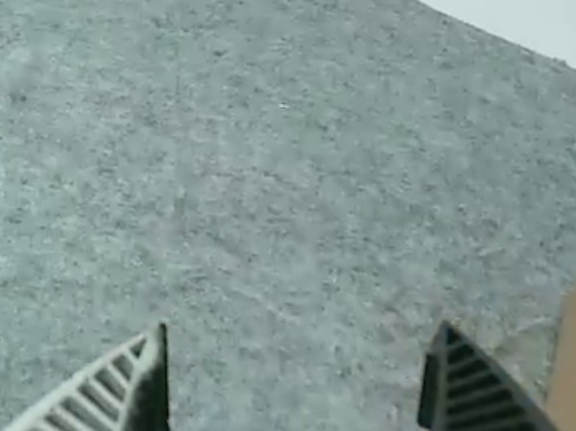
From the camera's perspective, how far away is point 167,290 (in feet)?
0.799

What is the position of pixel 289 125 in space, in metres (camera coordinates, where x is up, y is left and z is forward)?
(0.037, -0.001, 0.299)

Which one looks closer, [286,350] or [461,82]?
[286,350]

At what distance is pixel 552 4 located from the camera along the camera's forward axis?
0.430 m

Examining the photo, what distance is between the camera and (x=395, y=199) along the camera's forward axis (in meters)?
0.288

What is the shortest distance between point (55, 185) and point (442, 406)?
0.618 ft

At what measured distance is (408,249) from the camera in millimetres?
276

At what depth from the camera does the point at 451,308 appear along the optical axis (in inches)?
10.53

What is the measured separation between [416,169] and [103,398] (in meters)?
0.214

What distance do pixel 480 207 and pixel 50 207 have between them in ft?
0.550

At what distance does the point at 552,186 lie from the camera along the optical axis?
12.66 inches

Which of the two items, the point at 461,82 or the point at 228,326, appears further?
the point at 461,82

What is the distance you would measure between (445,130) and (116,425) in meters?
0.243

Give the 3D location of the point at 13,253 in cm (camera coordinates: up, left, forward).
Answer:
(-1.3, 9.2, 23.9)

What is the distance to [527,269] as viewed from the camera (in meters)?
0.290

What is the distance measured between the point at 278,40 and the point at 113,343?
163mm

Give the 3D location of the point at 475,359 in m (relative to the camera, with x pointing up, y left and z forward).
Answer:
(-0.023, -0.030, 0.117)

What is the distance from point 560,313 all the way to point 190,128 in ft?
0.532

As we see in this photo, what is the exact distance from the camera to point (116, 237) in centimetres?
25.1

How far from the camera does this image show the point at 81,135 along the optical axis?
274 millimetres
